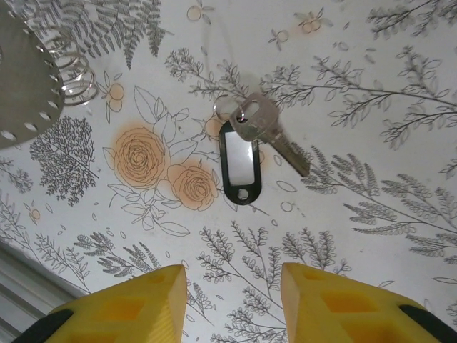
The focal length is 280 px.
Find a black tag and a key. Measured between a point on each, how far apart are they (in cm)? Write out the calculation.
Black tag: at (240, 162), depth ≈ 15.7 cm
Key: at (270, 133), depth ≈ 15.0 cm
Gap in the image plane ≈ 2.2 cm
Depth gap = 15.7 - 15.0 = 0.7 cm
Total distance = sqrt(gap in the image plane^2 + depth gap^2) = sqrt(2.2^2 + 0.7^2) = 2.3 cm
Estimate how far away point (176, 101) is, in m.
0.164
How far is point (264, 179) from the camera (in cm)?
15.6
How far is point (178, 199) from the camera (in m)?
0.172
